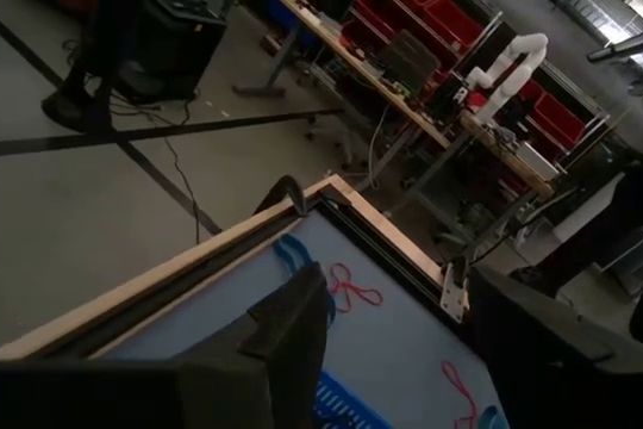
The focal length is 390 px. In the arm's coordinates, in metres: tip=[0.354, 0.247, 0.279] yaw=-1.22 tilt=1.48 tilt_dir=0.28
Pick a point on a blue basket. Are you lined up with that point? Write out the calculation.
Blue basket: pixel (342, 410)
Spot straight below the gripper: below the image
Gap right in the image ≈ 0.124 m
Gap up in the image ≈ 0.156 m
Image right, in the arm's axes = (cos(yaw), sin(yaw)) = (cos(-1.22), sin(-1.22)) = (0.344, -0.939)
Image up, in the arm's axes = (-sin(yaw), cos(yaw)) = (0.939, 0.344)
Move = gap right * image right + gap up * image up = 0.124 * (0.344, -0.939) + 0.156 * (0.939, 0.344) = (0.189, -0.063) m
Goal = tip + move = (0.354, 0.247) + (0.189, -0.063) = (0.543, 0.184) m
Distance to move = sqrt(0.189^2 + (-0.063)^2) = 0.199 m
Lined up (within 0.02 m)? 0.199 >= 0.02, so no
